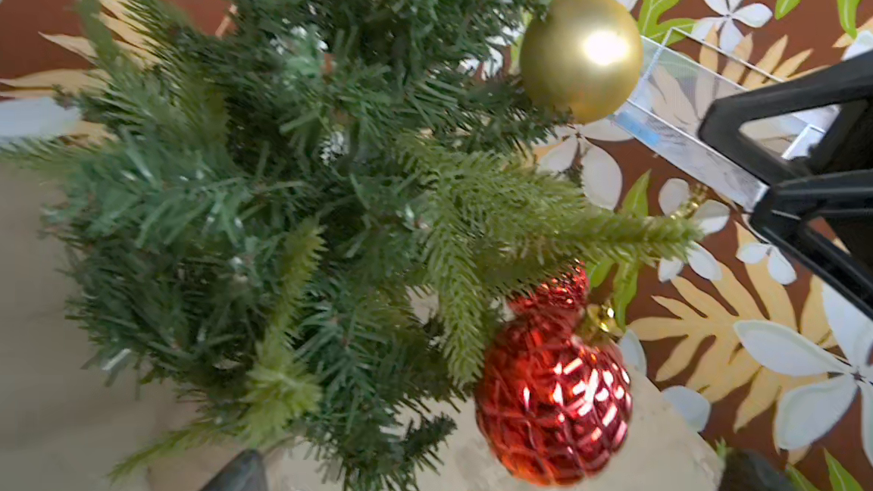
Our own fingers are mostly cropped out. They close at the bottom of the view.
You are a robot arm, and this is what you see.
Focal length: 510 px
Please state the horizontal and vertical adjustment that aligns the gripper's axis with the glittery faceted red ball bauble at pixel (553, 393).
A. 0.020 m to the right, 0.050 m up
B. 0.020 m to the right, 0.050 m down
B
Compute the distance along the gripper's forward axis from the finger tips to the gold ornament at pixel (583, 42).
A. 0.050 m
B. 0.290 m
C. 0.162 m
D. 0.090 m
C
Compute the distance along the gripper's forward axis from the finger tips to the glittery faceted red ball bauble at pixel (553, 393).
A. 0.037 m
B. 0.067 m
B
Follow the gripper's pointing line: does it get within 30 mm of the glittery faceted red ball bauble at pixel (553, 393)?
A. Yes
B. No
B
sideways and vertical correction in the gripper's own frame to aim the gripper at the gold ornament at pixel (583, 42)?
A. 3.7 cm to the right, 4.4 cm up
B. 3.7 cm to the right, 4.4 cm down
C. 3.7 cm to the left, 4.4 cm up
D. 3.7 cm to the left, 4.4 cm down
A
